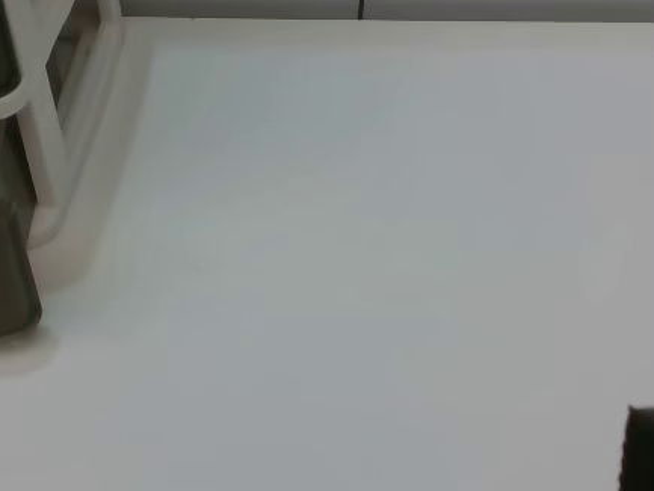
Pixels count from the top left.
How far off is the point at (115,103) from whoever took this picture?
The camera is 59.2 cm from the point at (115,103).

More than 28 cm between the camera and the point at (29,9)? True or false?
true

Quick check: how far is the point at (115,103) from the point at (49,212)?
11.8 cm or so.

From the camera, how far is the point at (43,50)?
Estimated at 46.3 cm.

